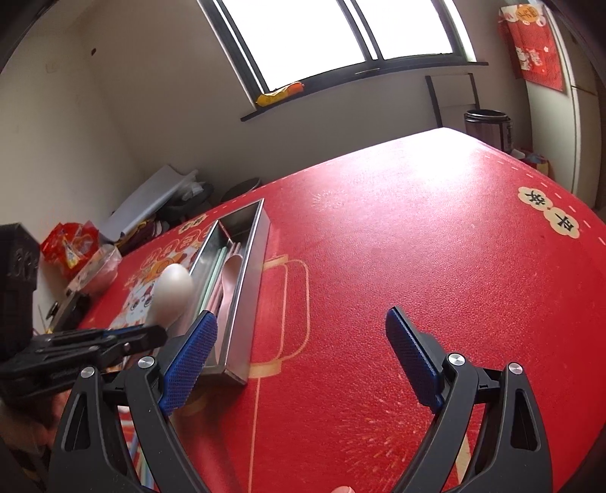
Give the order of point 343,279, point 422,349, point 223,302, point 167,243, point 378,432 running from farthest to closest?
1. point 167,243
2. point 223,302
3. point 343,279
4. point 378,432
5. point 422,349

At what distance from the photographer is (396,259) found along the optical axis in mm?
213

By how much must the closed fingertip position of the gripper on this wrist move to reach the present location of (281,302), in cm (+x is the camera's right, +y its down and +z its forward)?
(-1.8, 1.4, 10.2)

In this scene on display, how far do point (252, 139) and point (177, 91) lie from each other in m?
0.553

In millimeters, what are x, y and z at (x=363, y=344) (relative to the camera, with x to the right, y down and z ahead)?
(49, 69, 161)

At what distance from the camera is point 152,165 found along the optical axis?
3.905ft

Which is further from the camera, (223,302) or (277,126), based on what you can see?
(277,126)

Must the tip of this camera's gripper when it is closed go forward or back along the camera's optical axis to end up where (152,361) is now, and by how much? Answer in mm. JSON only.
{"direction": "back", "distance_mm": 61}

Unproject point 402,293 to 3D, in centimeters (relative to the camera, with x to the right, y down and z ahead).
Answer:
(8.7, 3.4, 18.1)

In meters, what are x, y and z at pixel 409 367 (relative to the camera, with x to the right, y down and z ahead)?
(0.046, 0.048, 0.081)

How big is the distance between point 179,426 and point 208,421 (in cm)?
3.8

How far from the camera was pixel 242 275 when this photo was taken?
220 millimetres

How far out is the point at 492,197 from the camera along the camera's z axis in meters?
0.211

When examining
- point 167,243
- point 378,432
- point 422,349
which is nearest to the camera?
point 422,349

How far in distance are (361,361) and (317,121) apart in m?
1.197

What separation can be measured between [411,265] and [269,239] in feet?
0.673

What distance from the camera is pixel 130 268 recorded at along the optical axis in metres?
0.563

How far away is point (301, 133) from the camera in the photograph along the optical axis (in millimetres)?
1118

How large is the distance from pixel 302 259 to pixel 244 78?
1209 millimetres

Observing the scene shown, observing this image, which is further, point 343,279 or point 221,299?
point 221,299

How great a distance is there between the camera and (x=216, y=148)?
1160 millimetres

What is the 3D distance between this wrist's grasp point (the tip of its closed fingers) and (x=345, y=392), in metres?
0.067

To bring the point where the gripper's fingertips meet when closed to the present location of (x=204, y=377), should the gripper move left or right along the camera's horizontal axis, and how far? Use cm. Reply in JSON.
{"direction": "left", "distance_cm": 7.8}

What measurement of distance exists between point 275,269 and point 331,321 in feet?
0.365

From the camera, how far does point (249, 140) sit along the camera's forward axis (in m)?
1.142

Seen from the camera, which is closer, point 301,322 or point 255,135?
point 301,322

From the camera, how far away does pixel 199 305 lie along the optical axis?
266mm
